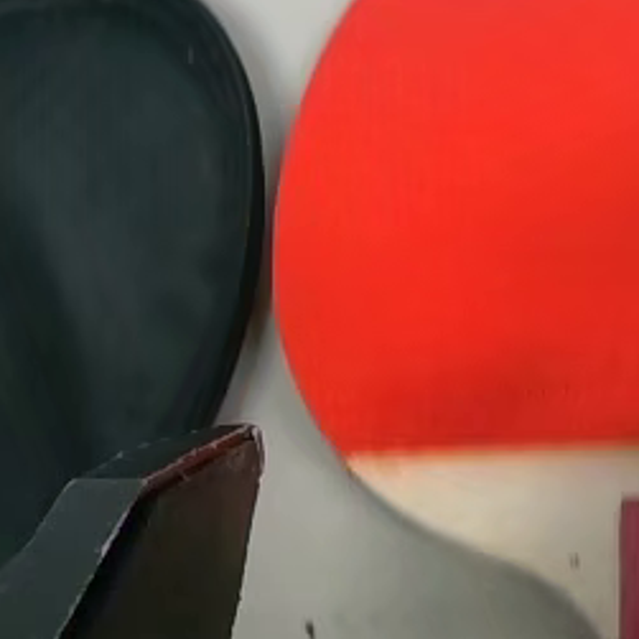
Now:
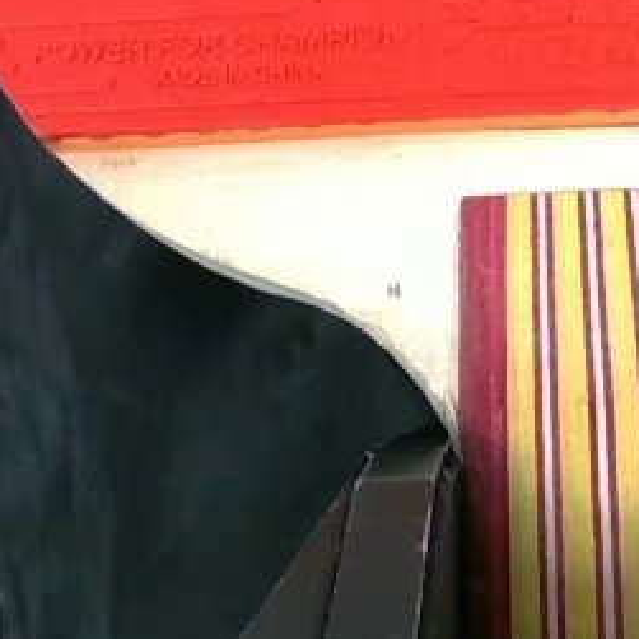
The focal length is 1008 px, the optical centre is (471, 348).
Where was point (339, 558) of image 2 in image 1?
on the gripper
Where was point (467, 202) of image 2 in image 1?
moved
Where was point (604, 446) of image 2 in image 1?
moved
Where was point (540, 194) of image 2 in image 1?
moved
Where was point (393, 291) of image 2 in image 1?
moved
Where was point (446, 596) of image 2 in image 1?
on the gripper
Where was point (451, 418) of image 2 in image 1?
on the gripper
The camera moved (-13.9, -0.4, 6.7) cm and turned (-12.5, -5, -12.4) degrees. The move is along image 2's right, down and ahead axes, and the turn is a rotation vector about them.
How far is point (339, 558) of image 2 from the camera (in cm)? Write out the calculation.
In image 1: it moves with the camera, so can't triangulate
Estimated depth ≈ 7.1 cm
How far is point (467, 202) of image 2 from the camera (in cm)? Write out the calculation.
In image 1: it moved, so can't triangulate
Estimated depth ≈ 10.0 cm
